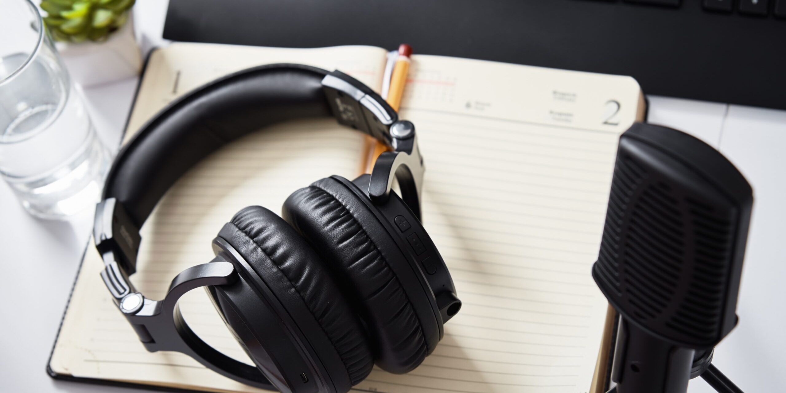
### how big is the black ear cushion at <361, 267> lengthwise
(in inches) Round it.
It comes to about 4 inches.

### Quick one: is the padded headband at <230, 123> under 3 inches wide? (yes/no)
Yes.

